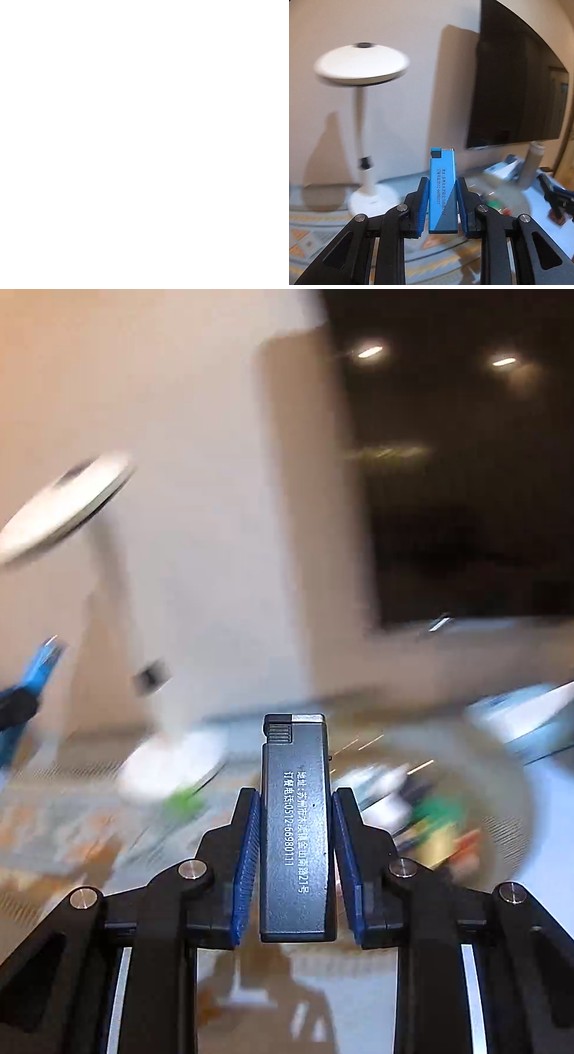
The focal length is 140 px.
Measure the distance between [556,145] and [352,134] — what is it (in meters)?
1.69

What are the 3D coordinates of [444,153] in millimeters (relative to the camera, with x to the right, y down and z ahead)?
(12, 10, 131)

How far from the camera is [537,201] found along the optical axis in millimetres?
399

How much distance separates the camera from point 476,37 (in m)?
0.38

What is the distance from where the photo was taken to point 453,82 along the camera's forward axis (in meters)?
0.43

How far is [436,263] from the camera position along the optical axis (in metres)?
0.23

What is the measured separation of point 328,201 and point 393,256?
46.0 cm

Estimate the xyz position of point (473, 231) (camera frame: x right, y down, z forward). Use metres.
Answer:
(0.022, 0.048, 0.062)

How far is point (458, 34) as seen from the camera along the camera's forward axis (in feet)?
1.18

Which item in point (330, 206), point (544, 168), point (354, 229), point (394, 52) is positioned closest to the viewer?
point (354, 229)

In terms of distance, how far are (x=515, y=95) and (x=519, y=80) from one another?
63mm

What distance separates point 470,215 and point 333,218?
1.368 feet

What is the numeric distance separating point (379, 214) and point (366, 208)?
0.157 feet

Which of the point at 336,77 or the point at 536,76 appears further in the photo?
the point at 536,76

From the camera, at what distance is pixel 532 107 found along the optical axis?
48.2 centimetres

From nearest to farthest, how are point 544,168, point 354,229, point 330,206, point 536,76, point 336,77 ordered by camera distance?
1. point 354,229
2. point 336,77
3. point 330,206
4. point 536,76
5. point 544,168

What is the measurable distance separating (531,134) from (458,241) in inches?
22.12

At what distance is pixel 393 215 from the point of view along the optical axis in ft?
0.23

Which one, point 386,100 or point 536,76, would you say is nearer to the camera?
point 386,100

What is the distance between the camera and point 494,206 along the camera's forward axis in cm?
36.1

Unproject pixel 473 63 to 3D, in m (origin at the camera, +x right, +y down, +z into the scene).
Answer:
(0.143, -0.280, 0.424)

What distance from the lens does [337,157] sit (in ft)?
1.25
